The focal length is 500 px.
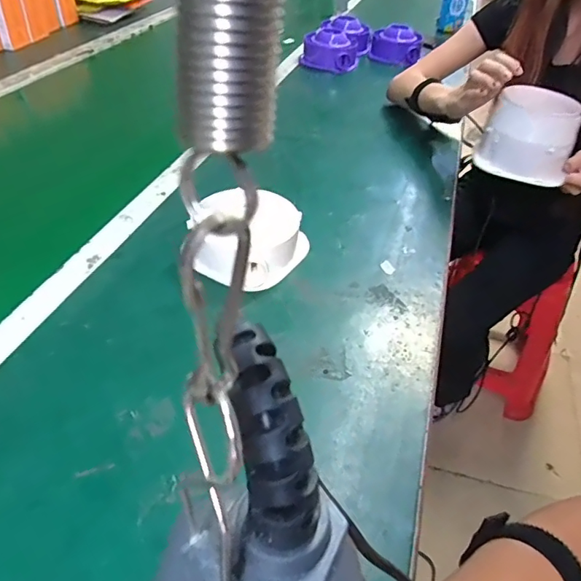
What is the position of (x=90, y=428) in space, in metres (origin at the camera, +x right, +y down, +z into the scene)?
(-0.168, 0.116, 0.438)

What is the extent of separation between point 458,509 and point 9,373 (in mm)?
1028

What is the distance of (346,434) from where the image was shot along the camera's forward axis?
437 mm

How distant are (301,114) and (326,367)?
1.936 ft

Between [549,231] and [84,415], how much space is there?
97.2cm

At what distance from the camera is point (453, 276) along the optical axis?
4.078 ft

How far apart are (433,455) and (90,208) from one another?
96.0 centimetres

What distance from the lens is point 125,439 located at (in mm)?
432

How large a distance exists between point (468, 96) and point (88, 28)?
1.007 m

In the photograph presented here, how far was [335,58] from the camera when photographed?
3.679 ft

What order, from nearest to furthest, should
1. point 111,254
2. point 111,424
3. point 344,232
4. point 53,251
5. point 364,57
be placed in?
point 111,424 → point 111,254 → point 344,232 → point 53,251 → point 364,57

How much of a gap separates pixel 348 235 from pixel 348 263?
0.195ft

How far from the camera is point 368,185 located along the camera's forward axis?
2.476ft

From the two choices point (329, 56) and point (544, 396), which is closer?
point (329, 56)

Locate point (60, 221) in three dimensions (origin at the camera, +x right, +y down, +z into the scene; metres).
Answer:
(-0.460, -0.138, 1.037)

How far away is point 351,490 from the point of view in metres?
0.401

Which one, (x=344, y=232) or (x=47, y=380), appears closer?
(x=47, y=380)

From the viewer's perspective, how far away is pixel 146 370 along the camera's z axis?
0.490m

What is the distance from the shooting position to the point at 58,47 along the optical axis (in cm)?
120.2

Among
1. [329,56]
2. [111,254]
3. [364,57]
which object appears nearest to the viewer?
[111,254]

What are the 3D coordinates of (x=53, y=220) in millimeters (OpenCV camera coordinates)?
(-473, -141, 1037)

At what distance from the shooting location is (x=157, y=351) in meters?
0.509

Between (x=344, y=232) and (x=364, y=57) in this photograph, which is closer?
(x=344, y=232)
